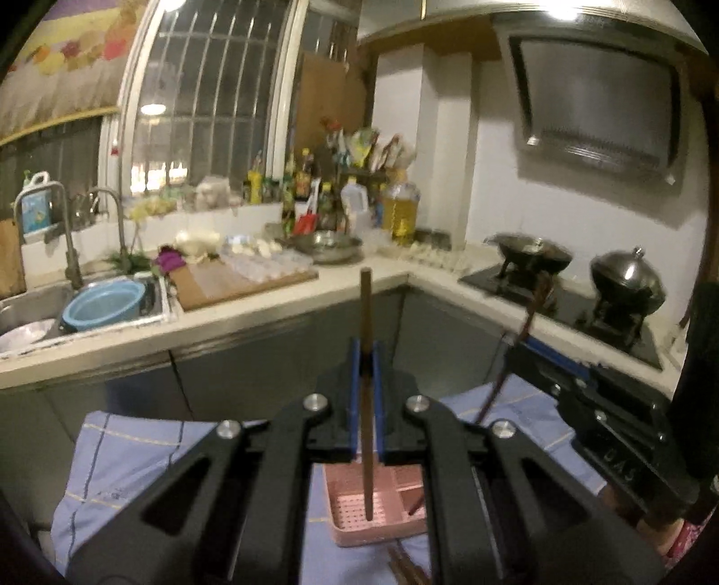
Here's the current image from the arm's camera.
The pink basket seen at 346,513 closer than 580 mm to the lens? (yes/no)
Yes.
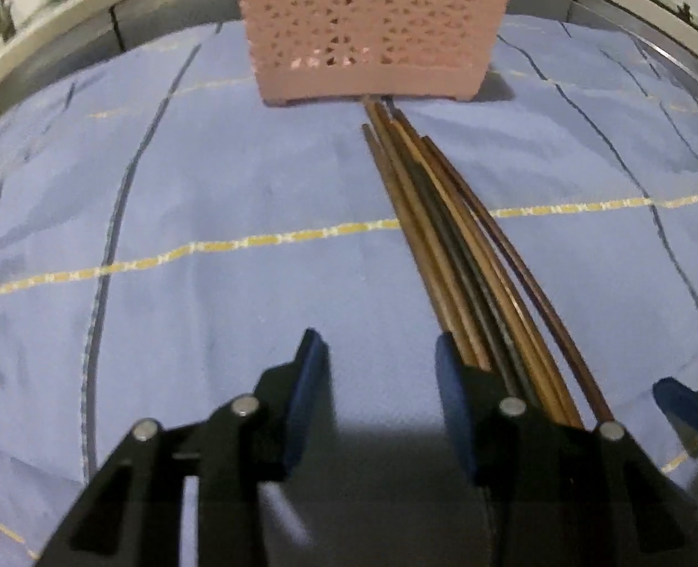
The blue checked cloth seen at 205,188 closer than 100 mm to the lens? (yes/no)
No.
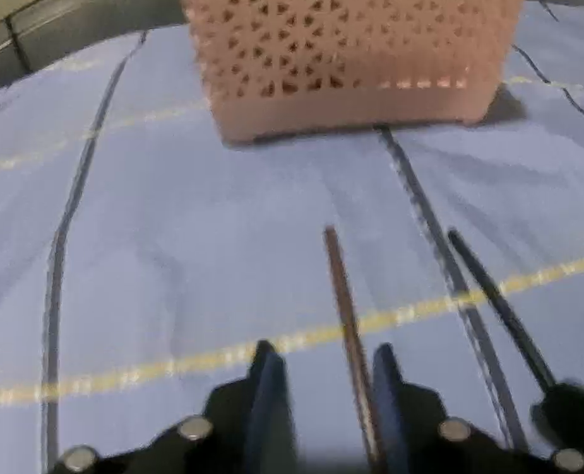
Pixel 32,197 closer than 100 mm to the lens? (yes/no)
No.
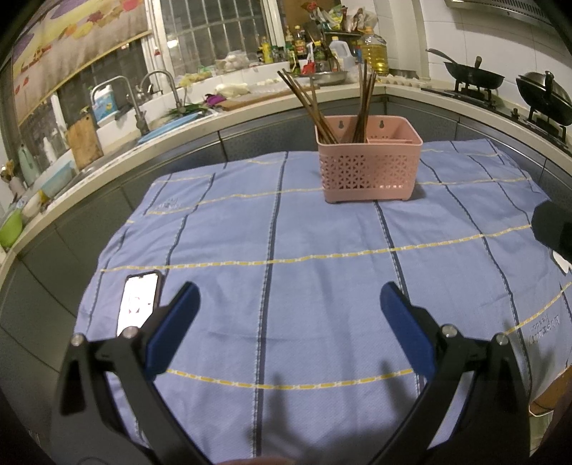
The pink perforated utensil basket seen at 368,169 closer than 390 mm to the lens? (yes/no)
Yes.
